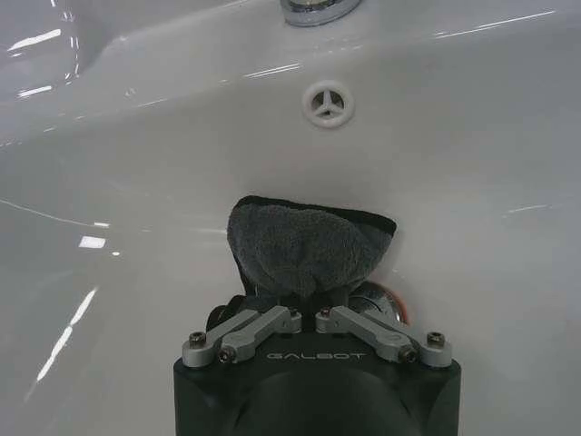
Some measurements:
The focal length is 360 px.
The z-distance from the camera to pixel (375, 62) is 7.0 inches.
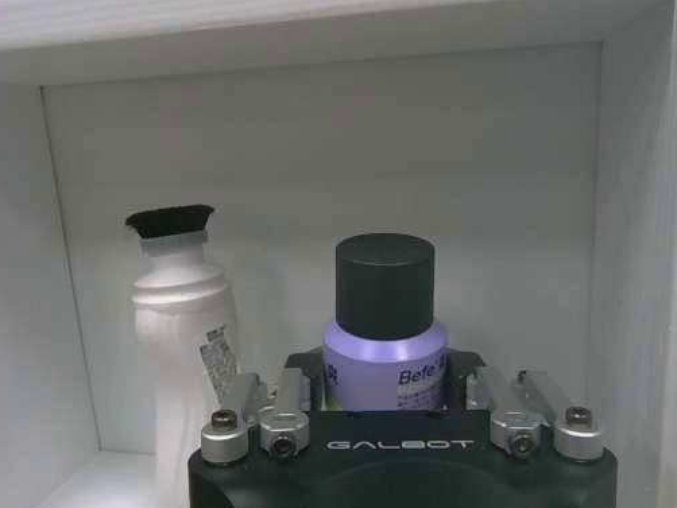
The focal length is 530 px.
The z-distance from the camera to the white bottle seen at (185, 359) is 8.3 inches.
